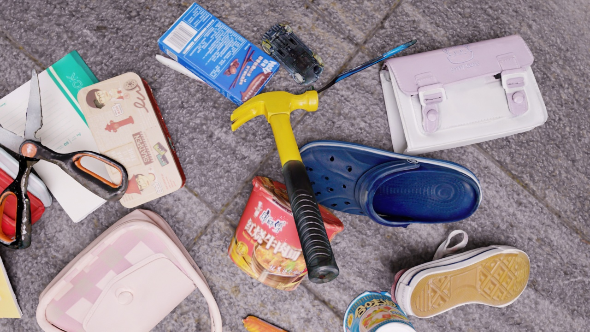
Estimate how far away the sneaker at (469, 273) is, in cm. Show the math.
Edge pixels: (392, 284), (529, 264)
Real span parallel to the image plane: about 19.8 cm
Span in the image = sqrt((529 - 392)^2 + (284 - 264)^2) = 138 px
Focal length: about 420 px
Distance = focal length * real span / span in the image = 420 * 19.8 / 138 = 60.3 cm
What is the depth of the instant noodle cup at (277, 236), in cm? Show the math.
Edge pixels: (253, 179), (342, 229)
Real span parallel to the image plane: about 14.0 cm
Span in the image = sqrt((342 - 253)^2 + (229 - 179)^2) = 102 px
Distance = focal length * real span / span in the image = 420 * 14.0 / 102 = 57.6 cm
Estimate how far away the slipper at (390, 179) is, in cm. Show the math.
Edge pixels: (303, 164), (481, 197)
Real span parallel to the image plane: about 24.3 cm
Span in the image = sqrt((481 - 303)^2 + (197 - 164)^2) = 181 px
Distance = focal length * real span / span in the image = 420 * 24.3 / 181 = 56.4 cm
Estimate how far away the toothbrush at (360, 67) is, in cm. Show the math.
Edge pixels: (298, 94), (416, 40)
Real span parallel to the image plane: about 18.7 cm
Span in the image = sqrt((416 - 298)^2 + (94 - 40)^2) = 130 px
Distance = focal length * real span / span in the image = 420 * 18.7 / 130 = 60.4 cm
